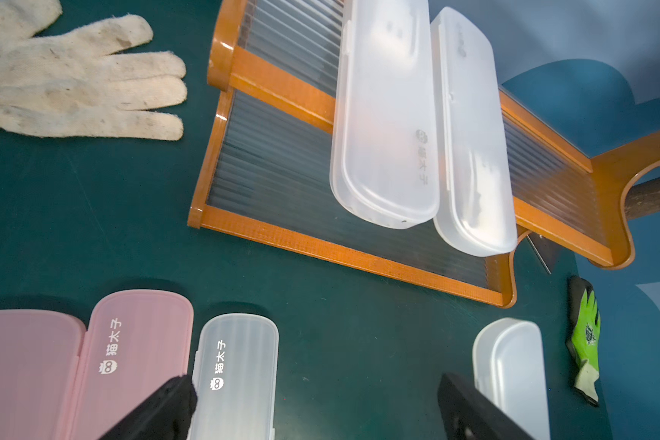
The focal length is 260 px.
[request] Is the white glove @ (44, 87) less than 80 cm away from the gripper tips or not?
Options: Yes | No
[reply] Yes
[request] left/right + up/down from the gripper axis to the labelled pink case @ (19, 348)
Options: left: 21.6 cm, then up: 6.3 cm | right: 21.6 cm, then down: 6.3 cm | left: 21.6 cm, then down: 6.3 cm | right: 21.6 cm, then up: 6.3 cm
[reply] left: 21.6 cm, then down: 6.3 cm
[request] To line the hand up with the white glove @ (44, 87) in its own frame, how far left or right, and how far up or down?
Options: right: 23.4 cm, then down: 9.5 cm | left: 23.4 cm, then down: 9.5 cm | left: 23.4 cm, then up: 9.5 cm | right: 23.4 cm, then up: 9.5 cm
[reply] left: 23.4 cm, then up: 9.5 cm
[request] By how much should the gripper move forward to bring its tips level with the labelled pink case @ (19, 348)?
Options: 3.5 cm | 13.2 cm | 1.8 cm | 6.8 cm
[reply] 6.8 cm
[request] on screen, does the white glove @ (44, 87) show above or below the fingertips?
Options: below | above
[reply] above
